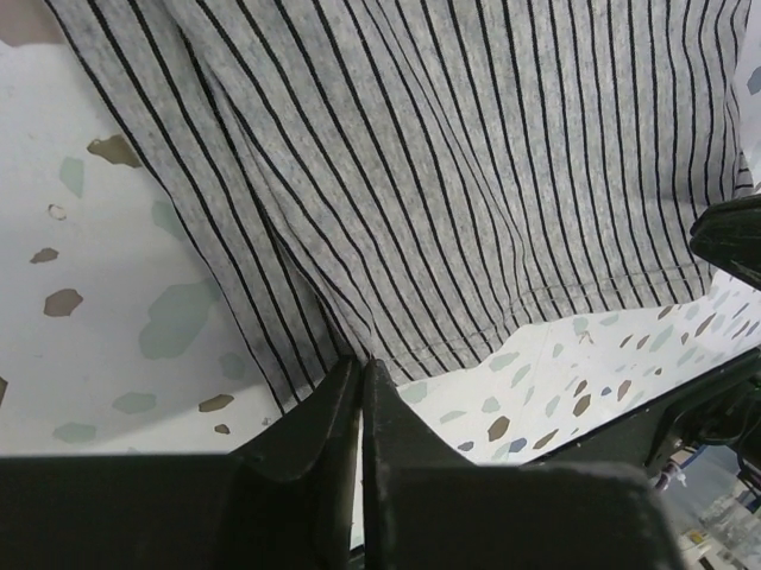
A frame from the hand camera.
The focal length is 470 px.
The striped fabric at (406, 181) lies to the gripper's right.
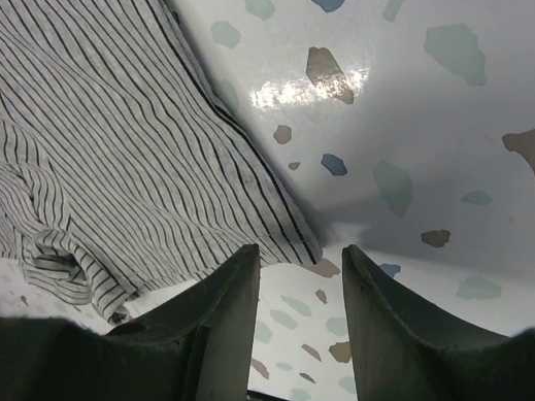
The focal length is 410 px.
The striped cloth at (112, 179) lies to the gripper's left.
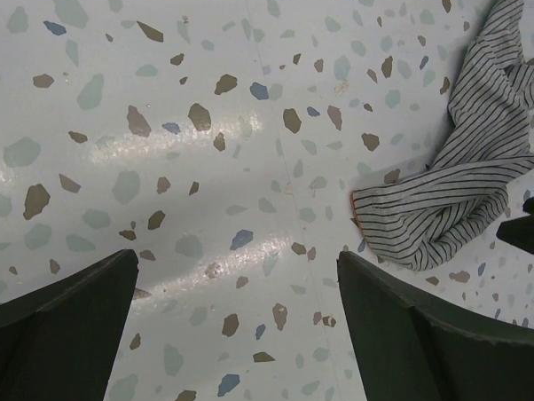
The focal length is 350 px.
The striped cloth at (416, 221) lies to the gripper's right.
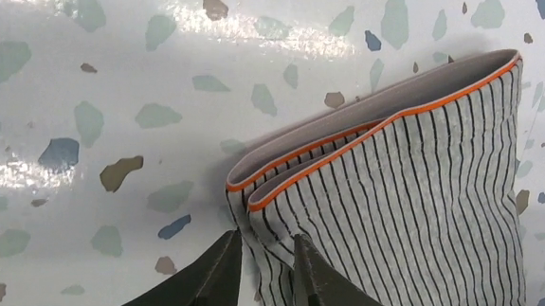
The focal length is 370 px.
The striped cloth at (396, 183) lies to the gripper's right.
